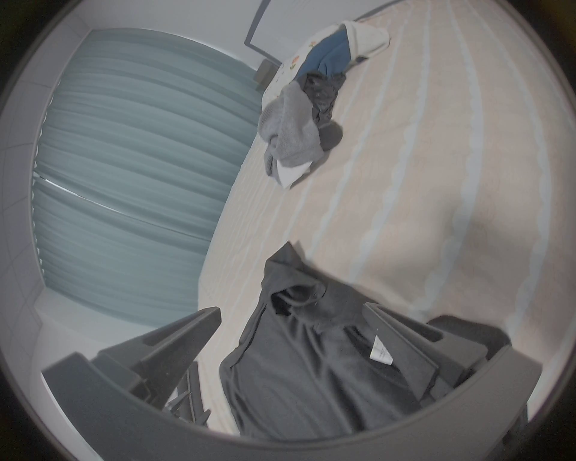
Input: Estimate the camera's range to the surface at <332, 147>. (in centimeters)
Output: About 25.0 centimeters
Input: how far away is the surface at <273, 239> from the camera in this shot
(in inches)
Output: About 12.7 inches
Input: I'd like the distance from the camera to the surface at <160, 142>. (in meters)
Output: About 0.954 meters
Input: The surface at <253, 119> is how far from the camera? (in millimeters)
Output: About 1211 millimeters
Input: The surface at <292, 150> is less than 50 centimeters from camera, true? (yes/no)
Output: Yes
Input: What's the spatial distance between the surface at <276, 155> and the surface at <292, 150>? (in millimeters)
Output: About 35 millimeters
